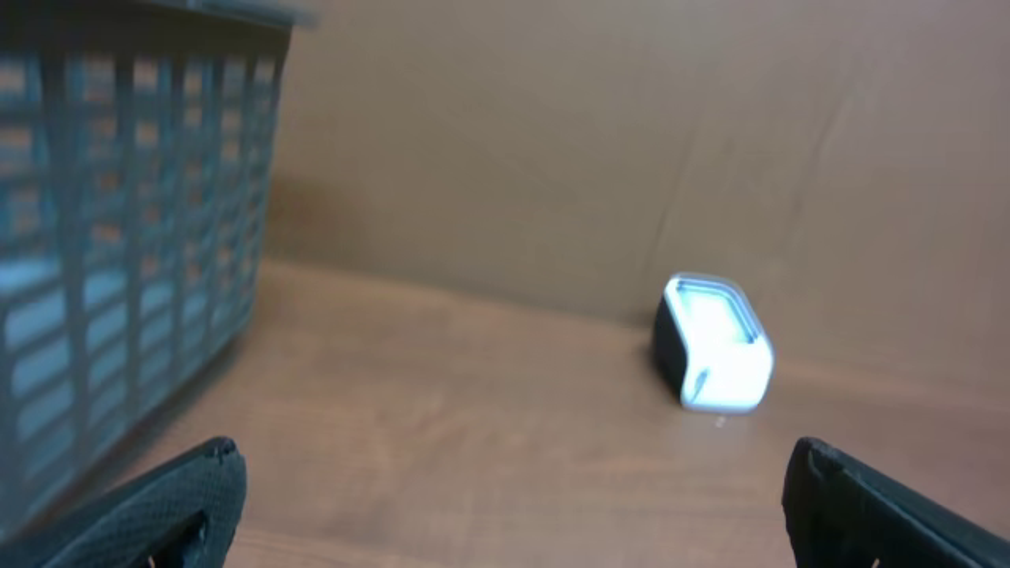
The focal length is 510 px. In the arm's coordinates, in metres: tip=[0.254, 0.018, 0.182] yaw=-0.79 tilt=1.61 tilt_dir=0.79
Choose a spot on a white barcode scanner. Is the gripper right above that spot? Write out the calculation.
White barcode scanner: at (714, 354)
Spot straight below the gripper: below the image
Error right in the image: about 0.227 m
Error up in the image: about 0.344 m
Image right, in the arm's axes = (cos(yaw), sin(yaw)) = (cos(-0.79), sin(-0.79)) = (0.704, -0.710)
Image up, in the arm's axes = (-sin(yaw), cos(yaw)) = (0.710, 0.704)
Move = error right * image right + error up * image up = 0.227 * (0.704, -0.710) + 0.344 * (0.710, 0.704) = (0.404, 0.081) m
New position = tip + move = (0.254, 0.018) + (0.404, 0.081) = (0.658, 0.099) m
Distance to move = sqrt(0.404^2 + 0.081^2) = 0.412 m
Lined up (within 0.02 m)? 0.412 >= 0.02, so no
